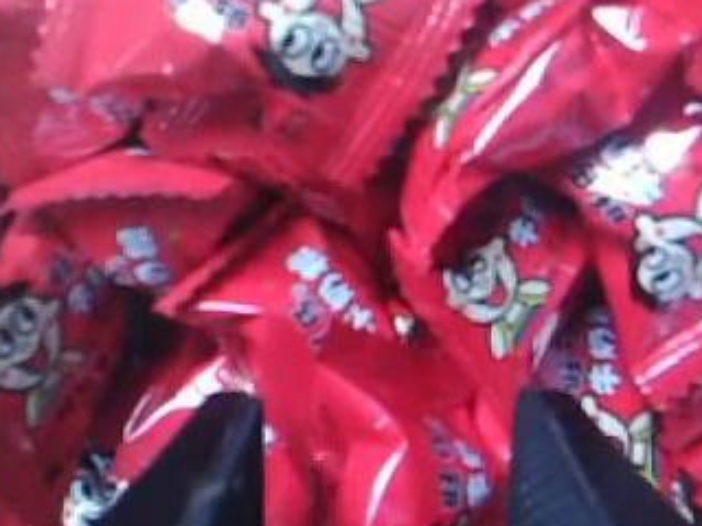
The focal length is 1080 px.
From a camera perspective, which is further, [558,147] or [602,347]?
[602,347]

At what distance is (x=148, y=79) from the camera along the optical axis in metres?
0.119

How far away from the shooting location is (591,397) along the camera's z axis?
5.53 inches

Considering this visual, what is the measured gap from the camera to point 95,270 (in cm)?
13.7

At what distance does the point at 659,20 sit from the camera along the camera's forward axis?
0.371 ft

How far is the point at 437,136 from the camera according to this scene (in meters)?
0.121

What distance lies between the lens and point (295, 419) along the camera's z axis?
13.2 centimetres

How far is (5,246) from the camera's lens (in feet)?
0.442

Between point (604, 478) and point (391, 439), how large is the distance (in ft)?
0.112

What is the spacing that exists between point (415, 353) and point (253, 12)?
49 mm

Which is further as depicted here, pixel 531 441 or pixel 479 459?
pixel 479 459

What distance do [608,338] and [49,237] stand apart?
0.240 feet

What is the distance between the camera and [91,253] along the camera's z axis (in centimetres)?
13.5

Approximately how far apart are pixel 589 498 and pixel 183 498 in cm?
3.4

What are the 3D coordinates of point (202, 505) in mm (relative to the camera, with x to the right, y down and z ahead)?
(-12, 20, 92)

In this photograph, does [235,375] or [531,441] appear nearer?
[531,441]

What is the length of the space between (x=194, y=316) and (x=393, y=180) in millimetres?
29

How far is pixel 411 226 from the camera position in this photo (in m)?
0.124

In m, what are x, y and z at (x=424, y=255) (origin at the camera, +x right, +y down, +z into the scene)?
(0.009, -0.001, 0.130)

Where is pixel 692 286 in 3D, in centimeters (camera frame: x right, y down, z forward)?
(3.9, 0.3, 12.4)
